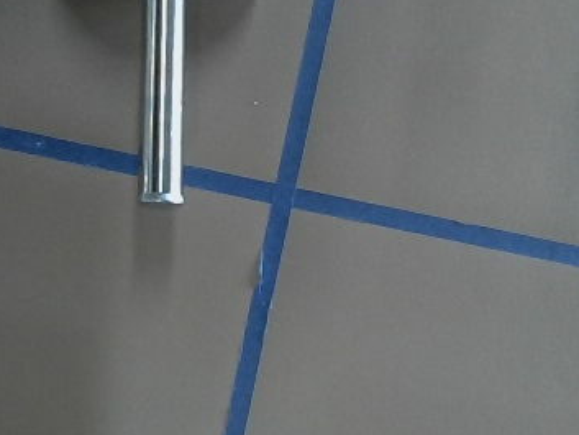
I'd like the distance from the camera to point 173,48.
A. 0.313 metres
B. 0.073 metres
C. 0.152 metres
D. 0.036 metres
A.
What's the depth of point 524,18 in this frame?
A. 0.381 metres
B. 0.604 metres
A.
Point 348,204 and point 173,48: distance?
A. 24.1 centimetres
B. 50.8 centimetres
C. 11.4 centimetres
C.
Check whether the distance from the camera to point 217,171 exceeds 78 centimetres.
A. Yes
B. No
B.
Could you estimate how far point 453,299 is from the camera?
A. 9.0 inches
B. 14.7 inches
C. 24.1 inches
B.
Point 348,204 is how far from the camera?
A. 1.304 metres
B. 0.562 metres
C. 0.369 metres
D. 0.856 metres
C.
